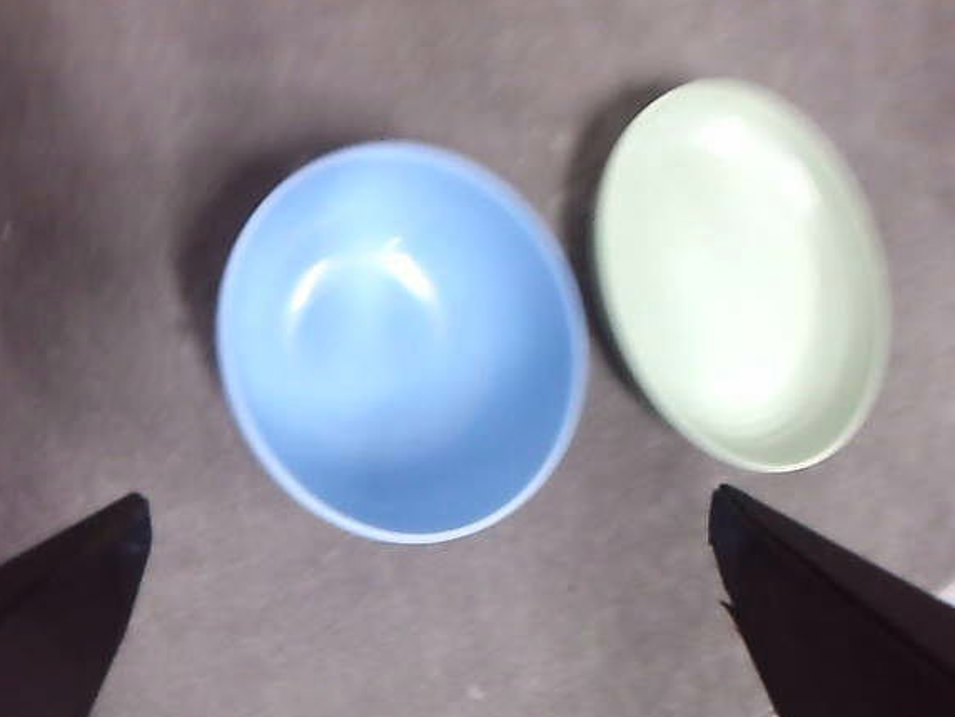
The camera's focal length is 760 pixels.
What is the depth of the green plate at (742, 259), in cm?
37.7
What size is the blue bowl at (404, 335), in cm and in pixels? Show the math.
Physical span ≈ 14.1 cm
Edge pixels: (291, 175), (513, 509)
Span in pixels = √((513 - 291)² + (509 - 175)²) = 401 px
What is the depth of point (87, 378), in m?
0.261
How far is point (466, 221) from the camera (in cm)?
29.8
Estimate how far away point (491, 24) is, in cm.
36.5
